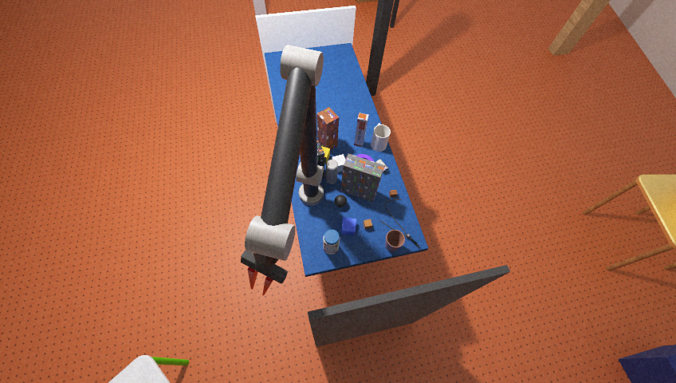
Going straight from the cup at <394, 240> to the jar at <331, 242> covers 0.3 meters.
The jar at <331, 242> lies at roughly 1.2 meters from the camera.
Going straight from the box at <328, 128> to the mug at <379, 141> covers 0.3 meters.
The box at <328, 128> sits 1.5 meters from the camera.
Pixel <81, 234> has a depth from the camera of 2.0 meters.
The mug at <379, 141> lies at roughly 1.6 meters from the camera.
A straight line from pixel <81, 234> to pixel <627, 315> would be 3.3 meters long.
